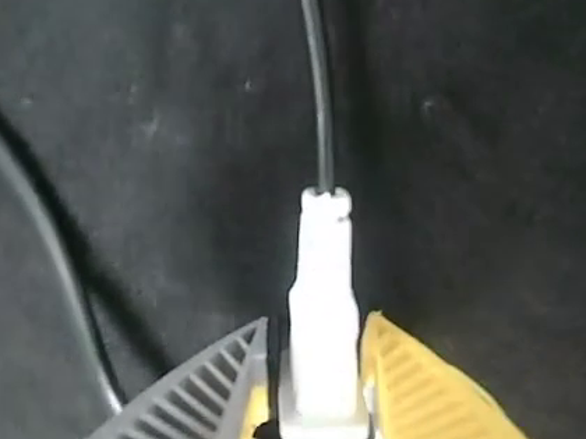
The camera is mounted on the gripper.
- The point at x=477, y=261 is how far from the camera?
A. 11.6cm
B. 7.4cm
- A. 11.6cm
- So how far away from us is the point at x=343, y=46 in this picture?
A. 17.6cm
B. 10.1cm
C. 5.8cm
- B. 10.1cm
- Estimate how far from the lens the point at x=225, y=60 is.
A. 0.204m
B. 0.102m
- B. 0.102m
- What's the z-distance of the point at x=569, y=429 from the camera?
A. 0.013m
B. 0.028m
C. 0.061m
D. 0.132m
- D. 0.132m
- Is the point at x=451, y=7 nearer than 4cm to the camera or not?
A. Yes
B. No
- B. No
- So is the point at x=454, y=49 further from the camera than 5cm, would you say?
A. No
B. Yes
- B. Yes
